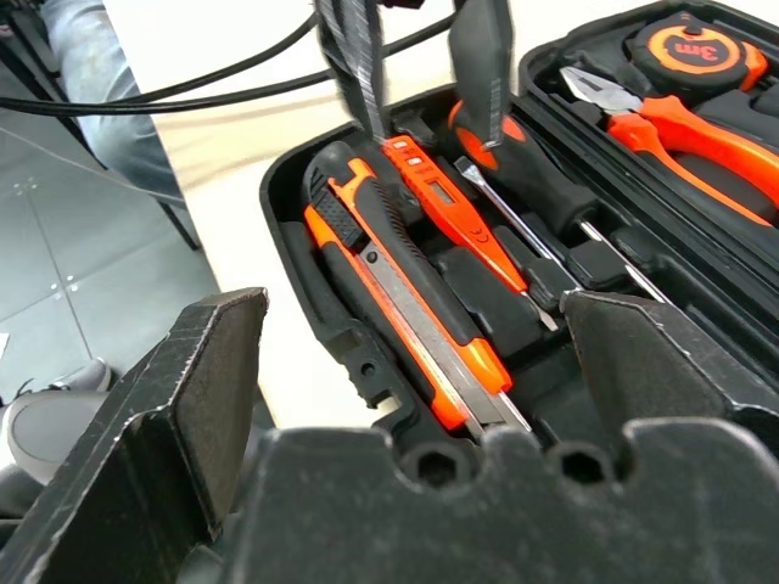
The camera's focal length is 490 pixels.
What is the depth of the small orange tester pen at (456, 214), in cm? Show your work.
True size ≈ 1.9 cm
Opposite edges: (440, 229), (470, 202)
Size in the image = √((470 - 440)² + (229 - 202)²) = 40 px
Distance from the camera = focal length × true size / size in the image = 490 × 1.9 / 40 = 23.3 cm
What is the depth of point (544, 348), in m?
0.18
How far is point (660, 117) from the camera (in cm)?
22.8
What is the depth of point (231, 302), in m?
0.08
